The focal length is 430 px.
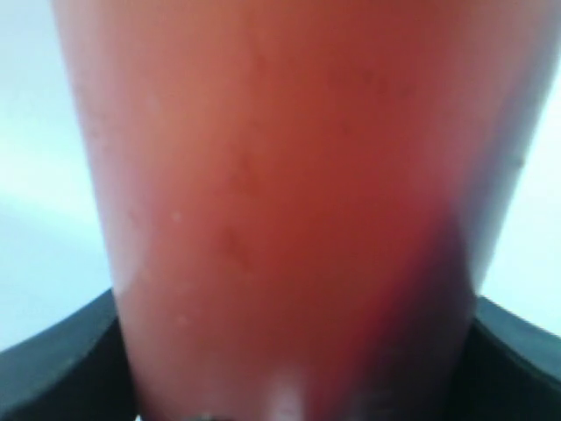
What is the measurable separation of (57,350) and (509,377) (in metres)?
0.078

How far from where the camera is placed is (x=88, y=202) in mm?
319

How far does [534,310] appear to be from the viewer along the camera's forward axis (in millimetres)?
370

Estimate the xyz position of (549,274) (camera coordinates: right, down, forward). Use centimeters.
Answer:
(22.5, 6.9, 36.2)

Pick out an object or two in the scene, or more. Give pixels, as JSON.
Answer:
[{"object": "bottle", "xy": [289, 201]}]

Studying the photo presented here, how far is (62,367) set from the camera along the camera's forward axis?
0.232 ft

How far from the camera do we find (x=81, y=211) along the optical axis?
0.318 meters

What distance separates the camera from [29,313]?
30.9 cm

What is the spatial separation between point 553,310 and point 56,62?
1.425 feet

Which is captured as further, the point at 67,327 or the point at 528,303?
the point at 528,303

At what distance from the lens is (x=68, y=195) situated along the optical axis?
12.44 inches

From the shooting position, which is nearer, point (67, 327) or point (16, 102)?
point (67, 327)

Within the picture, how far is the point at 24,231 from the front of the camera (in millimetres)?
309

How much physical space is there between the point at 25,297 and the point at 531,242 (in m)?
0.400

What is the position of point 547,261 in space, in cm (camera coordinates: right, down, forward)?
(22.0, 5.8, 35.7)

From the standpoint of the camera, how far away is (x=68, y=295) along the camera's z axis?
31.6cm
